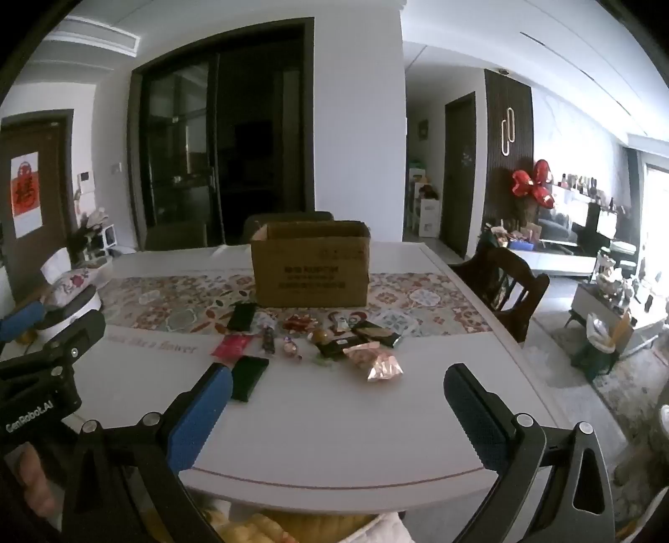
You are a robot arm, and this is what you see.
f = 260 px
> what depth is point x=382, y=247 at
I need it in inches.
35
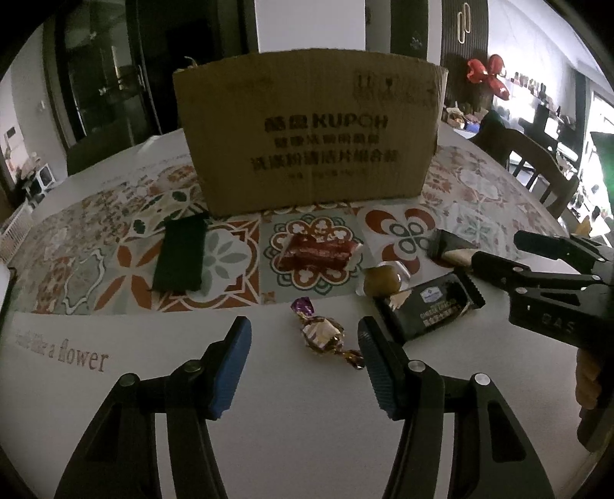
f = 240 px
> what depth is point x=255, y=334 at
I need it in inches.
6
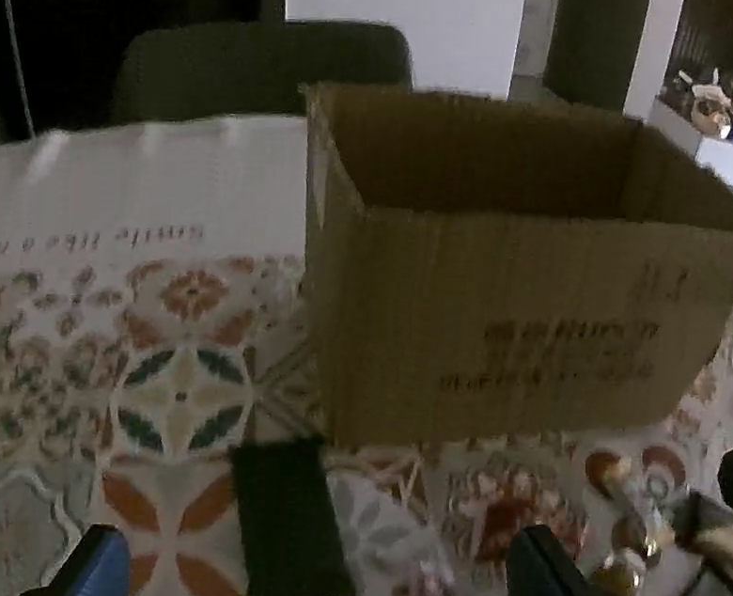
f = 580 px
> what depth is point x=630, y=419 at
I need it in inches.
13
